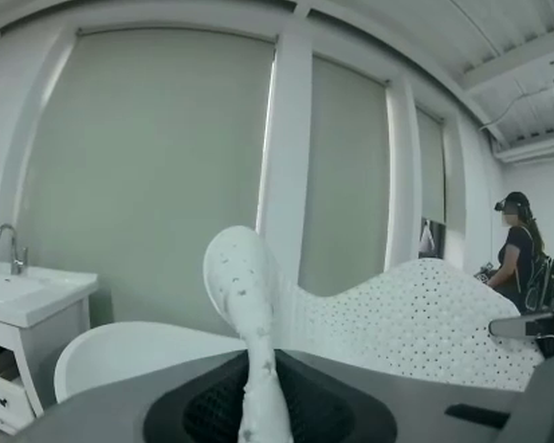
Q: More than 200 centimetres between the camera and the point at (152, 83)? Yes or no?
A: no
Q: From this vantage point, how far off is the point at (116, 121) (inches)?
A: ~37.6 inches
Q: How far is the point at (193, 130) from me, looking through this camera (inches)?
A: ~42.9 inches
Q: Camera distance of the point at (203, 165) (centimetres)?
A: ~108.8 centimetres
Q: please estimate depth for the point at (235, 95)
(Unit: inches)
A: ~46.5 inches
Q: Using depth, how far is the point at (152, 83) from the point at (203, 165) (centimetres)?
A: ~66.6 centimetres
